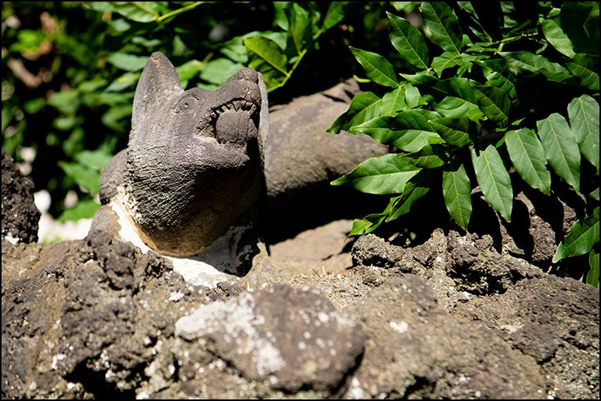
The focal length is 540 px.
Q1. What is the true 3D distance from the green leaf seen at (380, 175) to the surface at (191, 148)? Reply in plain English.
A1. ~7.1 in

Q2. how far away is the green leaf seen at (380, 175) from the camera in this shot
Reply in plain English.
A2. Its depth is about 20.5 in.

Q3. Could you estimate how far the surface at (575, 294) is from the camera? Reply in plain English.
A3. It's about 17.8 in away.

